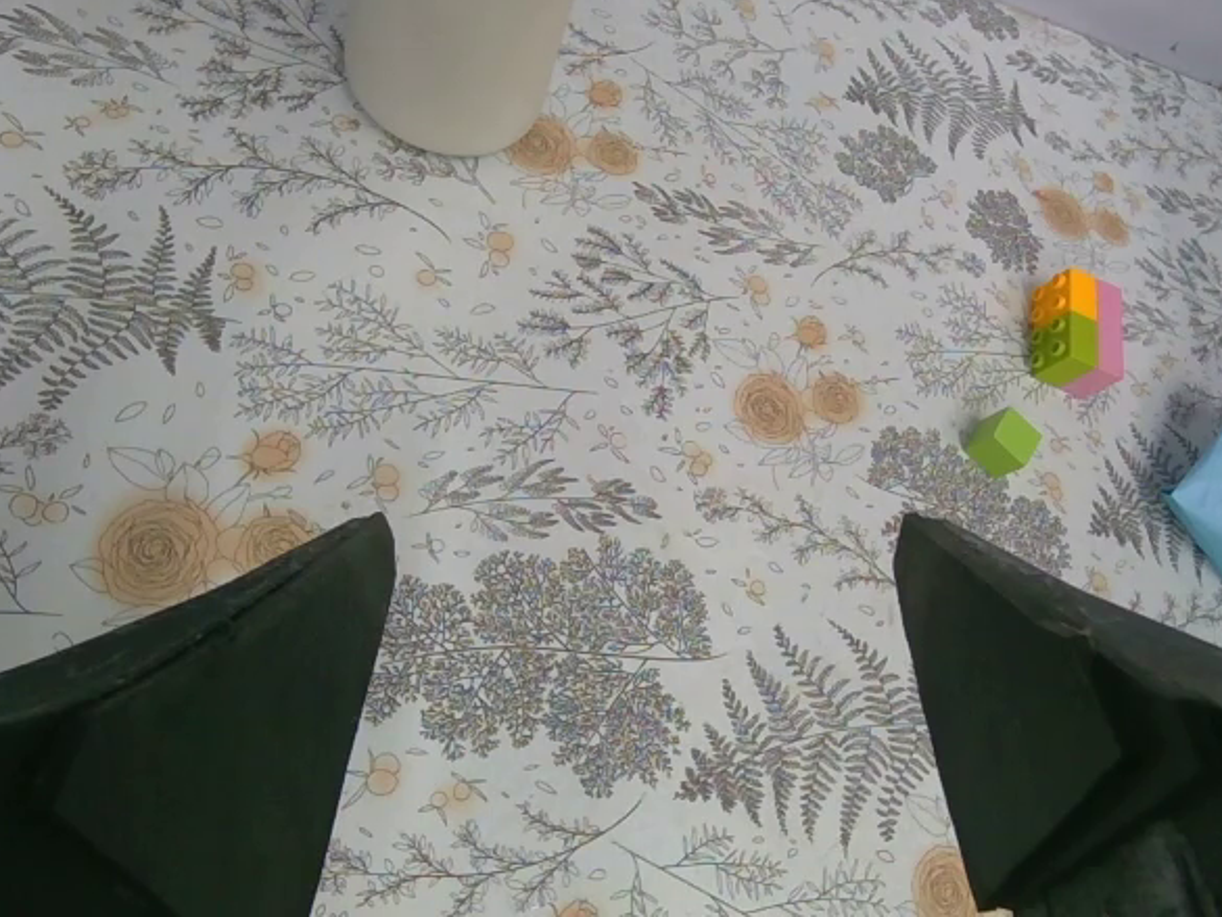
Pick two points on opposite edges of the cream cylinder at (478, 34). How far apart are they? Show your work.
Real size ≈ 9.5 cm
Opposite edges: (347, 34), (562, 34)
Apparent size = 562 - 347 = 215 px
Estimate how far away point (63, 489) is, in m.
0.332
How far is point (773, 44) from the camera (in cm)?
55.5
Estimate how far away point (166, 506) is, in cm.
34.3
